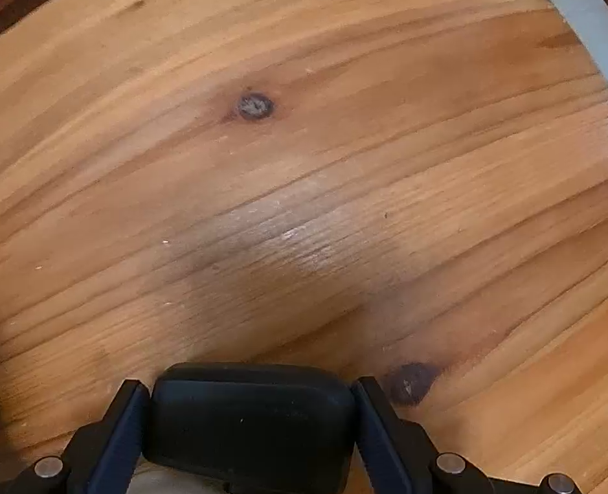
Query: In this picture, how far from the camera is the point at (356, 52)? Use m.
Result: Close to 0.145m.
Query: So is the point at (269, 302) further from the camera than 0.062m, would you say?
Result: Yes.
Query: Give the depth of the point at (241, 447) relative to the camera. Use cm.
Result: Approximately 9.3cm.
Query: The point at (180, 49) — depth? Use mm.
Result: The depth is 145mm.
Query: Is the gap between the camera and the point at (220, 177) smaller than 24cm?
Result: Yes.
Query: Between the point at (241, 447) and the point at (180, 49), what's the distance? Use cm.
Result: About 14.7cm, straight-line.
